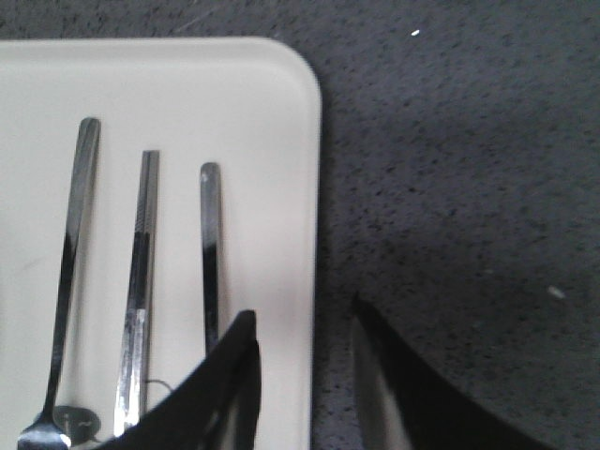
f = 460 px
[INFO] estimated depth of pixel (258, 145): 8.9 in.
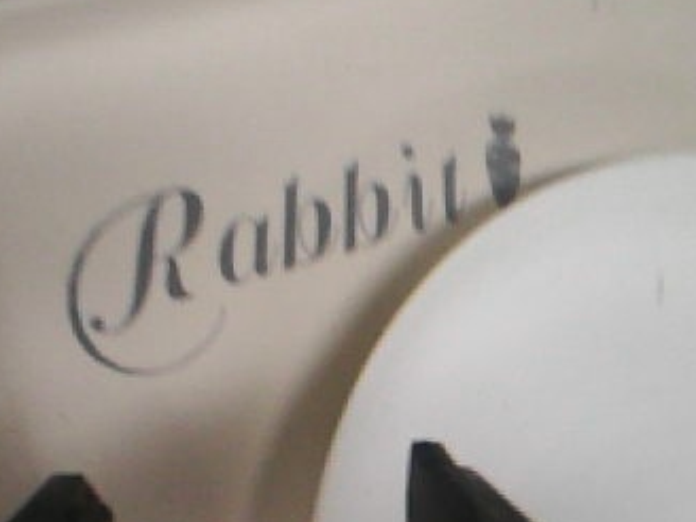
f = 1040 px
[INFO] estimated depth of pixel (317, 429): 7.5 in.
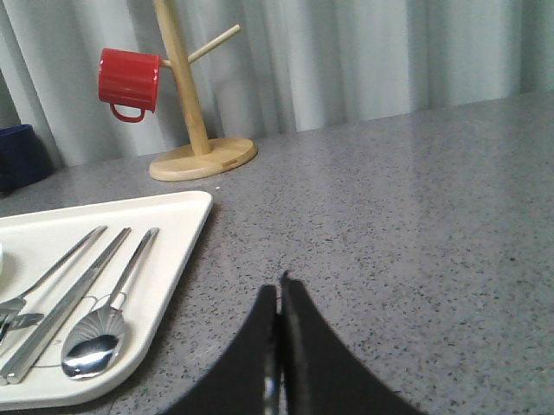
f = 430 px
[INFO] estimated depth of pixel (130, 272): 13.1 in.
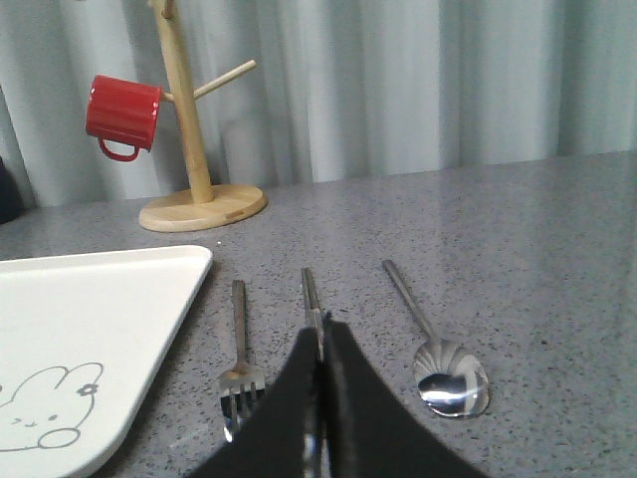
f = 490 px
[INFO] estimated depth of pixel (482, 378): 10.3 in.
